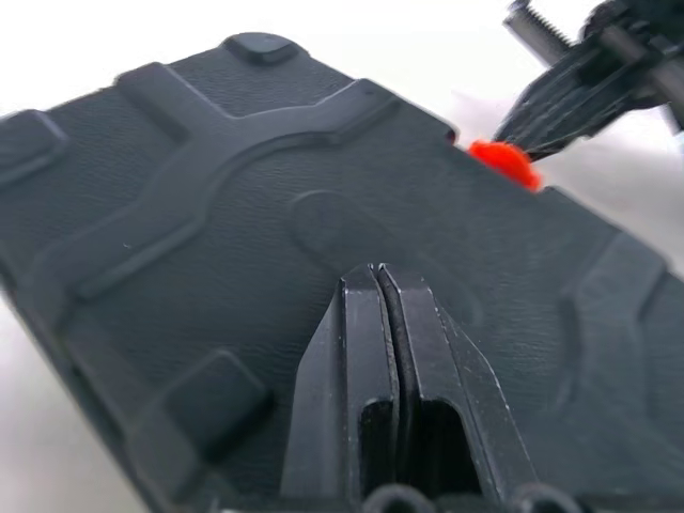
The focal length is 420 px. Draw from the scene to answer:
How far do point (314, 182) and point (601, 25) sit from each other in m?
0.159

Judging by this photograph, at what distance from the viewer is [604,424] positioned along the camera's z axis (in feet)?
0.306

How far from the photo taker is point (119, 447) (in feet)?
0.271

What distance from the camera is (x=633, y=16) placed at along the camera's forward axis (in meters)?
0.180

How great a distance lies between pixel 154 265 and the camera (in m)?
0.103

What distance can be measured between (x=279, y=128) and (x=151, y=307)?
0.072 metres

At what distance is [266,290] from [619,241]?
0.103 metres

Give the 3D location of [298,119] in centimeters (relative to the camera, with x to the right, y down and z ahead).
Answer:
(-1.5, -4.7, 14.2)

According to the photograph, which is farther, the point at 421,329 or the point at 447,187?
the point at 447,187

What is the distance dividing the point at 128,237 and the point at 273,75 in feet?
0.287

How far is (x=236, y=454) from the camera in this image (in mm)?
79

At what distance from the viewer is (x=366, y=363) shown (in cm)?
6.2

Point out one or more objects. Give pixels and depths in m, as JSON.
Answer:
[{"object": "textured lid", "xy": [214, 191], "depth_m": 0.119}]

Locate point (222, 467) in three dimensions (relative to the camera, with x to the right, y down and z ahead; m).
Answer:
(-0.022, 0.039, 0.078)

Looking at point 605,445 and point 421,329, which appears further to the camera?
point 605,445

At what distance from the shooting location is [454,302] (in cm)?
10.7

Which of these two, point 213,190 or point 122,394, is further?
point 213,190

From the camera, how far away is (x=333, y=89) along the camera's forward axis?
6.07 inches
